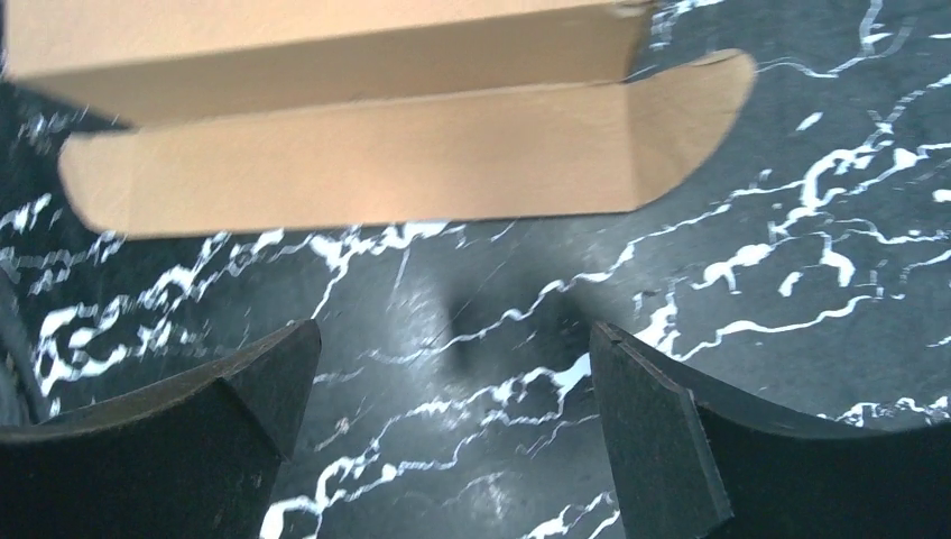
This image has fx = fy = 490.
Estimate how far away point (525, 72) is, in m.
0.210
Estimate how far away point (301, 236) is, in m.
0.245
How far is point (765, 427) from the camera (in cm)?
6.5
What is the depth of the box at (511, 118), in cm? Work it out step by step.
Real size ≈ 29.6 cm
Edge pixels: (120, 118), (733, 118)
Apparent size = 733 - 120 = 613 px
Distance = focal length × real size / apparent size = 490 × 29.6 / 613 = 23.7 cm
